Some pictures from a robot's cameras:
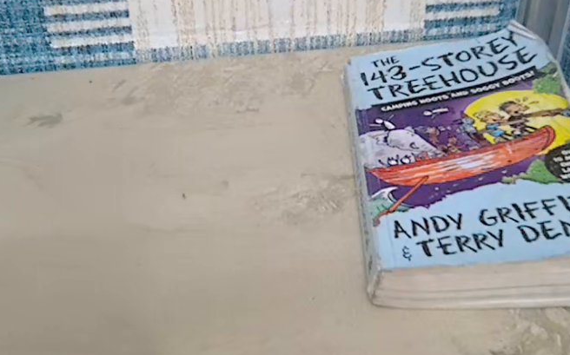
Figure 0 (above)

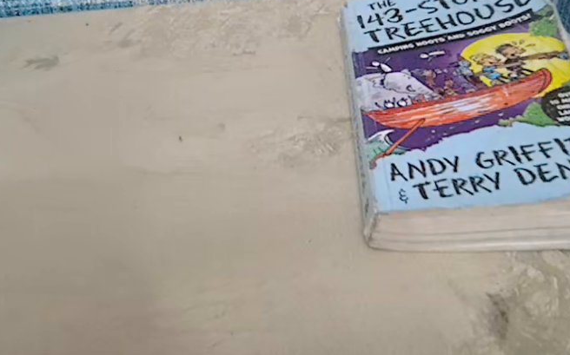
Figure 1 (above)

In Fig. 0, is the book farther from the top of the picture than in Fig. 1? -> yes
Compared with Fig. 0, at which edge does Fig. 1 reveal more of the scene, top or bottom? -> bottom
